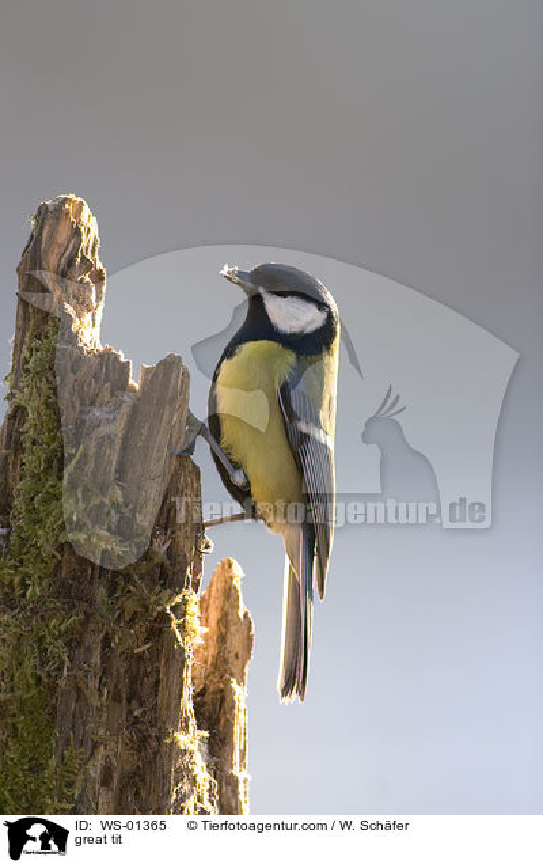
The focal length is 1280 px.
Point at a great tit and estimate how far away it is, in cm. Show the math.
Pixel: (281, 435)
Endpoints: (273, 264), (302, 700)
Size in pixels = √((302 - 273)² + (700 - 264)²) = 437 px
Physical size ≈ 13.3 cm
Depth = focal length · physical size / size in pixels = 1280 · 13.3 / 437 = 39.0 cm
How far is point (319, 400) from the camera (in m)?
0.397
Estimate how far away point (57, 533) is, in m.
0.346
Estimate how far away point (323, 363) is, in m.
0.401
